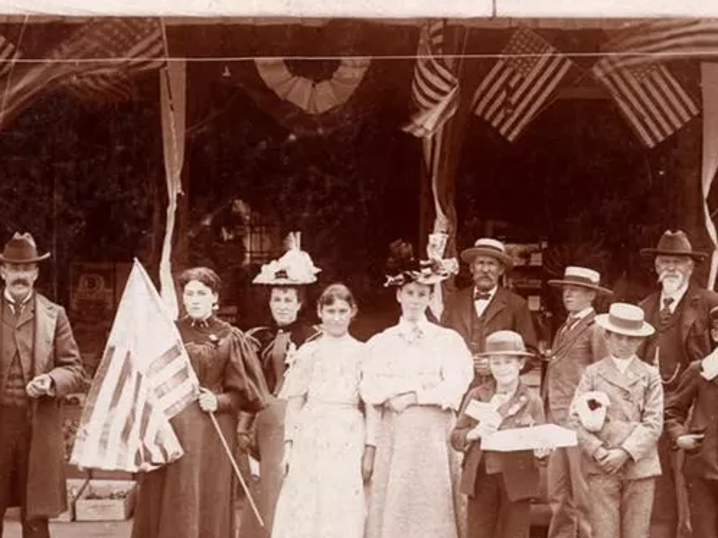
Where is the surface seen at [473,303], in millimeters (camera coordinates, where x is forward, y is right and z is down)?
(10542, 721, 218)

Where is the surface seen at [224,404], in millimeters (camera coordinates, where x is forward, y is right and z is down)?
(8980, -725, 729)

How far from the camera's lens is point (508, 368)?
8325mm

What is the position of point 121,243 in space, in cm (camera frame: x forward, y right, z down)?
(1218, -173, -19)

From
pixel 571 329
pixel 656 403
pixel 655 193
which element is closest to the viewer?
pixel 656 403

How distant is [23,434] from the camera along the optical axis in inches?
340

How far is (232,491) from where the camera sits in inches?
360

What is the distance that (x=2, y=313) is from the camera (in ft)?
28.6

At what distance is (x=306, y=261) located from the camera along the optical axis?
9.47 m

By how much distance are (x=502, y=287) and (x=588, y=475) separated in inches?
99.7

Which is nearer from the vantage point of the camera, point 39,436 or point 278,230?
point 39,436

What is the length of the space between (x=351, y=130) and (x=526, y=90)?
139cm

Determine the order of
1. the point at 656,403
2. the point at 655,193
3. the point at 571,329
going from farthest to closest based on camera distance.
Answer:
the point at 655,193
the point at 571,329
the point at 656,403

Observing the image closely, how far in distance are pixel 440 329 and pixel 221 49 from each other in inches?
152

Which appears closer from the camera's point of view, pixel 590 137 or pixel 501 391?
pixel 501 391

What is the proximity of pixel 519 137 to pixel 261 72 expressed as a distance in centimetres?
207

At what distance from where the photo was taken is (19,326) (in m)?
8.67

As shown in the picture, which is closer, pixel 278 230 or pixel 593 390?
pixel 593 390

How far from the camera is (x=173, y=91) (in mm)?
11515

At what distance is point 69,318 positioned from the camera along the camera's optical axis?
488 inches

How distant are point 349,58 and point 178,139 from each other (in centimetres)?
131

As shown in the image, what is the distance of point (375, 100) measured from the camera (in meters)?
12.1

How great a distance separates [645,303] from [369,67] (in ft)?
10.1
